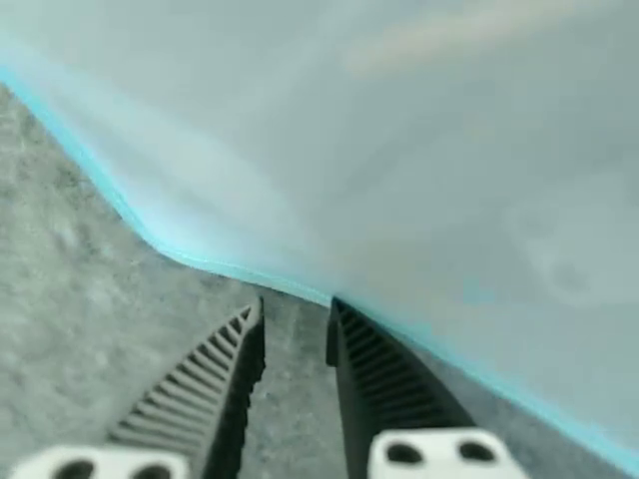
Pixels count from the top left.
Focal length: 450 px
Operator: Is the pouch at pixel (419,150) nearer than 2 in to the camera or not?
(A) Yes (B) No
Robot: B
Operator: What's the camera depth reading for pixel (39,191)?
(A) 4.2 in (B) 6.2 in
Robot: B
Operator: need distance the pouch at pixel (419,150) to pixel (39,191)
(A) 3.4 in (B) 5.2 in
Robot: B
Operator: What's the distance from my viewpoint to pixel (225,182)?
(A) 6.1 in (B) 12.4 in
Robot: A
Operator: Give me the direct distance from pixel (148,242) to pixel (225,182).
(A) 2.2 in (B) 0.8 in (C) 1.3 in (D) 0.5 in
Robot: C
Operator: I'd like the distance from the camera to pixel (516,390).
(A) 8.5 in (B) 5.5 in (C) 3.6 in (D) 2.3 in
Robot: B
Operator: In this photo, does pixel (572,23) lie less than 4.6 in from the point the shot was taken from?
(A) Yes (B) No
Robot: B
